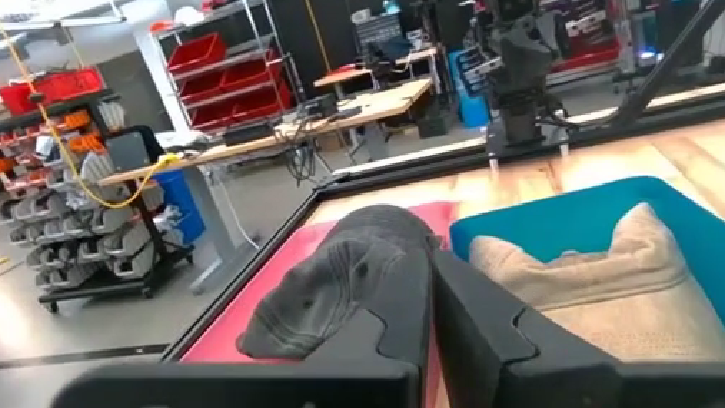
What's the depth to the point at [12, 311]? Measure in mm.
3412 mm
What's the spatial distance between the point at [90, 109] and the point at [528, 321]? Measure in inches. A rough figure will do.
119 in
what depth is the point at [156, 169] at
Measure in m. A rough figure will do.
2.38 m
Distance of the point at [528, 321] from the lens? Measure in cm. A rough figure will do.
7 cm
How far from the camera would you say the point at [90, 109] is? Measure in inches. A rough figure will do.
103 in
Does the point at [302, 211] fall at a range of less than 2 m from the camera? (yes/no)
Yes
